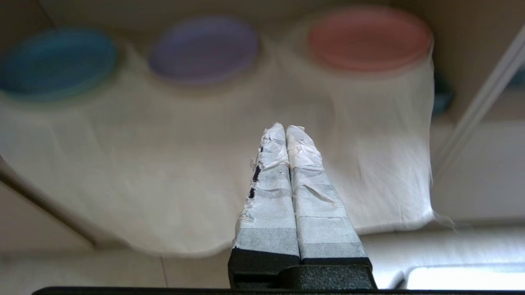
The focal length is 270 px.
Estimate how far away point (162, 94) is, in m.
0.424
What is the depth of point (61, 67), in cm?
49.9
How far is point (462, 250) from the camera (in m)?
0.661
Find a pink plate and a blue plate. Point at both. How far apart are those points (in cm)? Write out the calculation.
Pink plate: pixel (367, 38), depth ≈ 50.1 cm
Blue plate: pixel (62, 60), depth ≈ 51.3 cm
Gap across the image ≈ 58.8 cm
Depth gap = 51.3 - 50.1 = 1.2 cm
Total distance = √(gap across the image² + depth gap²) = √(58.8² + 1.2²) = 58.8 cm
